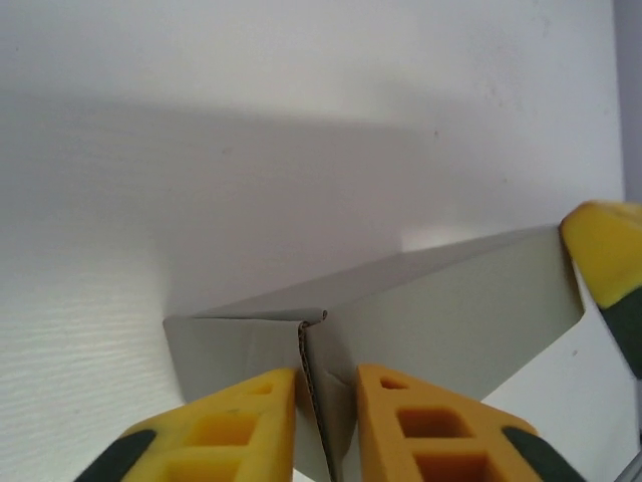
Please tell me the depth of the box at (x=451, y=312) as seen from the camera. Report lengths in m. 0.128 m
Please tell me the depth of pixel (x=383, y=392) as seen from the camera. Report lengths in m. 0.075 m
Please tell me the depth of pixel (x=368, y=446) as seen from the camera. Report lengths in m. 0.070 m
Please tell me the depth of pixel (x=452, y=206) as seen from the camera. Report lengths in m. 0.293 m
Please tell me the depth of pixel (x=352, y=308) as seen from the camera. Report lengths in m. 0.100 m
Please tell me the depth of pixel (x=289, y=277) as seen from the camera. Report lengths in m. 0.200 m
